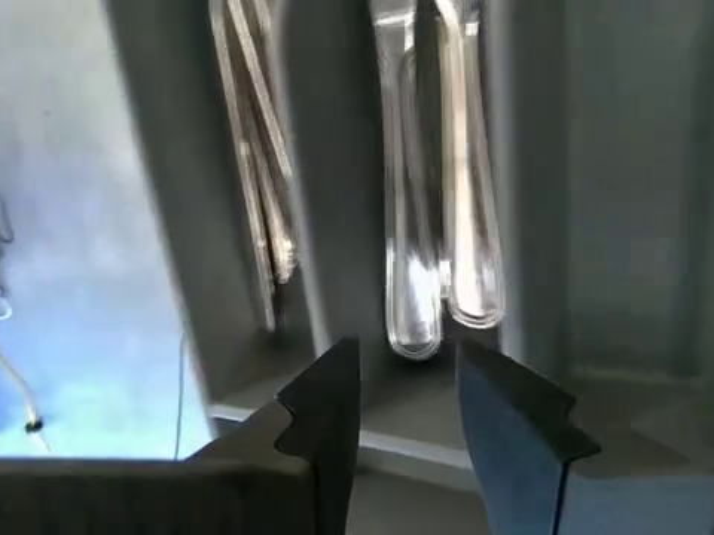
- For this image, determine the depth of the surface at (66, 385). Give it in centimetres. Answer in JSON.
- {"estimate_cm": 192.8}
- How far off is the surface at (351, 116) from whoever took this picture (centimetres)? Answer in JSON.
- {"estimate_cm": 15.1}
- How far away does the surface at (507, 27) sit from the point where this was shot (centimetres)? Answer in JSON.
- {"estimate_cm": 10.0}
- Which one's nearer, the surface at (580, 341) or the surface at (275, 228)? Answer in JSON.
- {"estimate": "surface at (580, 341)"}
